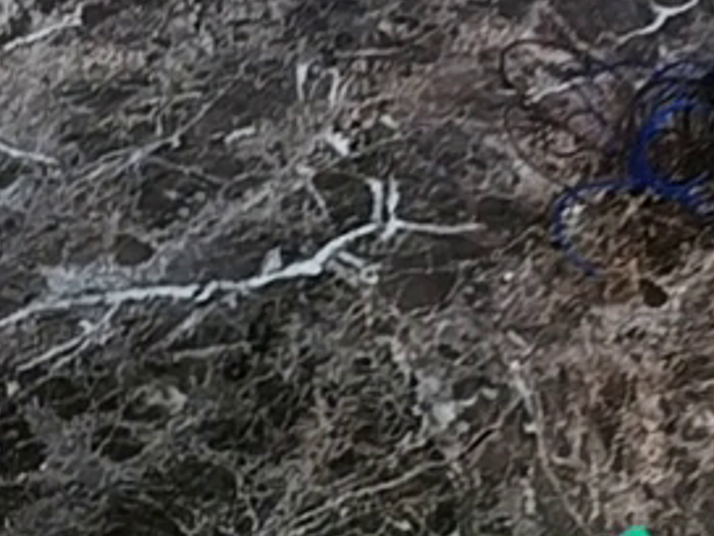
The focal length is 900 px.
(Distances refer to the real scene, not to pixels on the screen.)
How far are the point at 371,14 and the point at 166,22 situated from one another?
111 millimetres

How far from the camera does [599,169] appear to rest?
46.1 cm

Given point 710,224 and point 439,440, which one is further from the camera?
point 710,224

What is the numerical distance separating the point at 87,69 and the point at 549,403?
0.858 feet

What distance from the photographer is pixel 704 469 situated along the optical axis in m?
0.389

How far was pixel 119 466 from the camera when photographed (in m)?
0.323

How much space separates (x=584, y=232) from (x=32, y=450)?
27.5 centimetres

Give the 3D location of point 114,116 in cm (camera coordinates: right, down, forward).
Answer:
(-11.0, -7.0, 39.9)

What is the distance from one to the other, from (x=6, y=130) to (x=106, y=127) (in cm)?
4.6

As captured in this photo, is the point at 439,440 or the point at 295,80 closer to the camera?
the point at 439,440

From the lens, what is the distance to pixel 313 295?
0.380 metres

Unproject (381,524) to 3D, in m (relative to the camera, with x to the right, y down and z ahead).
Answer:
(0.011, 0.098, 0.338)

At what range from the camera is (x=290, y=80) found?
1.430 ft

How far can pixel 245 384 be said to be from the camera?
352 mm

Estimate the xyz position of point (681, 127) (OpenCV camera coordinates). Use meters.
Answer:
(0.188, -0.080, 0.494)

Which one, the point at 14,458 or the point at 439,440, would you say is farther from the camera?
the point at 439,440

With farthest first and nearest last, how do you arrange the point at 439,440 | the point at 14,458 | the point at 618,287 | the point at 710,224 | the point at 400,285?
the point at 710,224, the point at 618,287, the point at 400,285, the point at 439,440, the point at 14,458

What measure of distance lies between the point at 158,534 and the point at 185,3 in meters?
0.268

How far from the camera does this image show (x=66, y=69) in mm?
406

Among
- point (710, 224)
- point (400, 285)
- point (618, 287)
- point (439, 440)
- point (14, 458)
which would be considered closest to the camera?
point (14, 458)

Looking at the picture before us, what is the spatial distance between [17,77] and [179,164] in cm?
9.1

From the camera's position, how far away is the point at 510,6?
0.507 meters

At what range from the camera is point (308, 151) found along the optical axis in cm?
41.7
